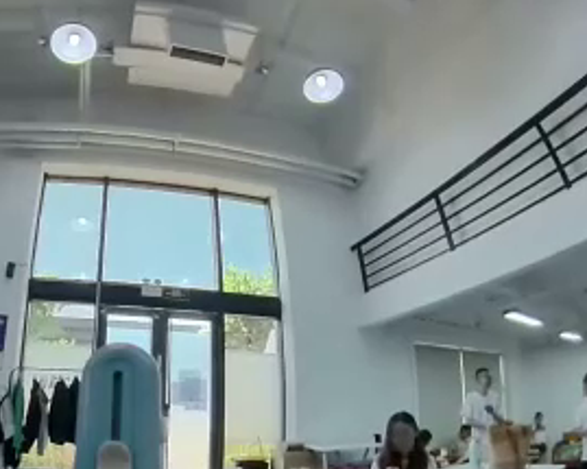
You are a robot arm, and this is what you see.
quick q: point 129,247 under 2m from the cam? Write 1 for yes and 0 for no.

0

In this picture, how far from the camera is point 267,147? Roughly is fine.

5.5m

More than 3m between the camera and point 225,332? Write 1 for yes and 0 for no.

1

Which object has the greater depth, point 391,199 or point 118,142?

point 391,199

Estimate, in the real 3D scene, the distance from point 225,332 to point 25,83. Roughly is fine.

4.6m

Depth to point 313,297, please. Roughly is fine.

4.9m

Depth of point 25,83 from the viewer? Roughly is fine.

3.8m

